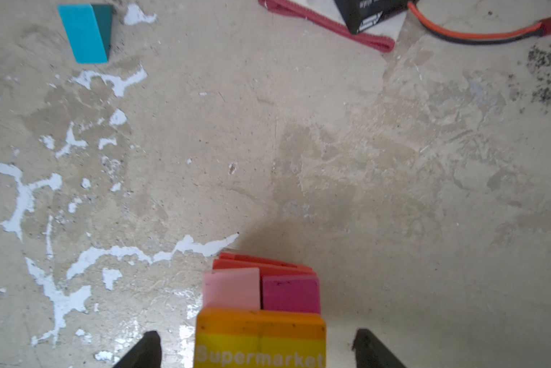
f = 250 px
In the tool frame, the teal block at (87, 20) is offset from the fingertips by 0.140 m to the left, 0.126 m up and 0.190 m forward.
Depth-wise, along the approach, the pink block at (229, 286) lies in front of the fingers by 0.031 m.
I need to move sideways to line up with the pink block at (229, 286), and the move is 0.012 m to the left.
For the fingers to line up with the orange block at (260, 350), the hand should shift 0.003 m to the right.
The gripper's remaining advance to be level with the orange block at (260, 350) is 0.007 m.
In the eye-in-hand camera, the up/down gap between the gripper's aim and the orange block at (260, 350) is 0.013 m down.
